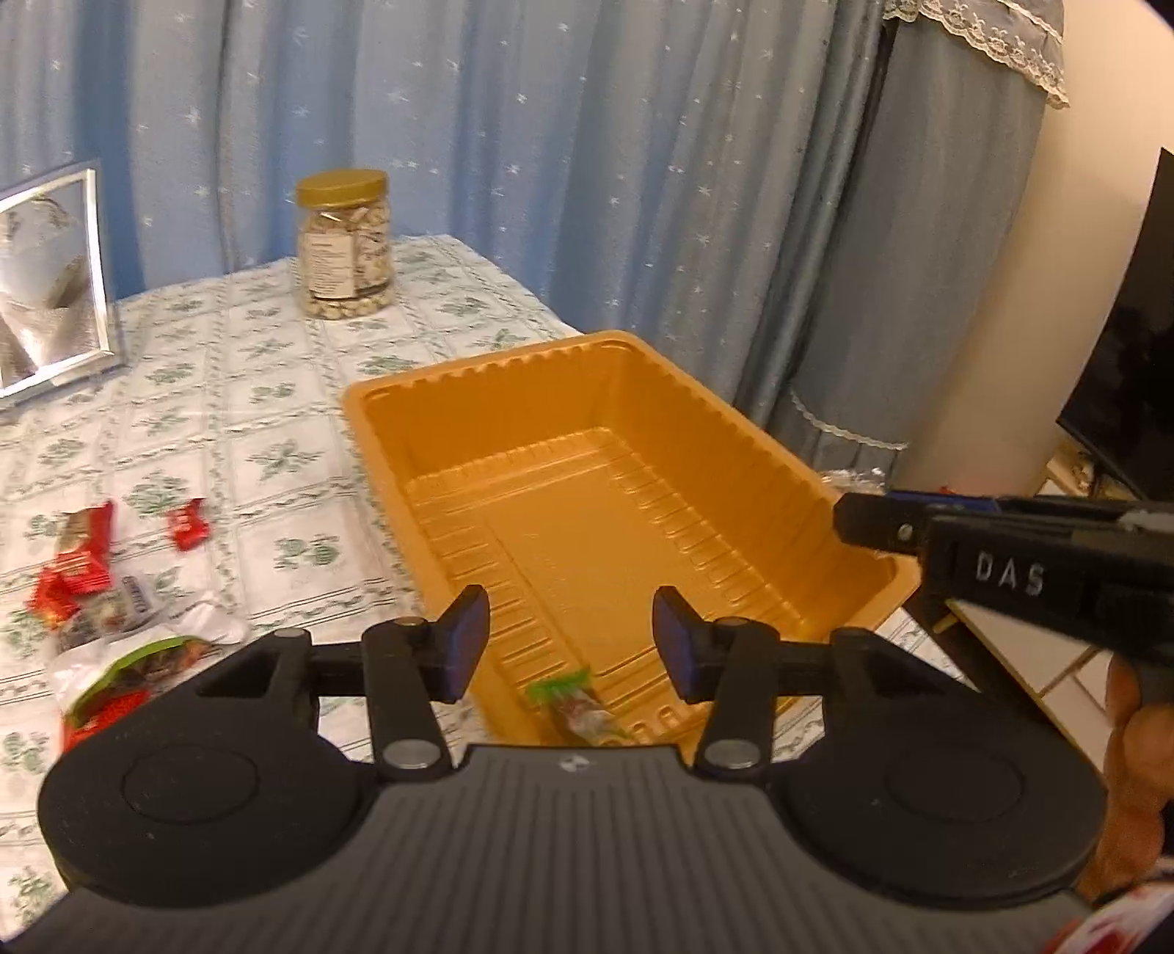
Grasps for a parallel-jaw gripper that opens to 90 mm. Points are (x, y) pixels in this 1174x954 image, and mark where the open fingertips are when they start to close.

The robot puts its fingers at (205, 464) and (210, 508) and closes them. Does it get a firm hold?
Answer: No

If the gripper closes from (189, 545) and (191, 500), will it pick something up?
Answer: No

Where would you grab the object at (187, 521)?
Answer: [[176, 504], [204, 556]]

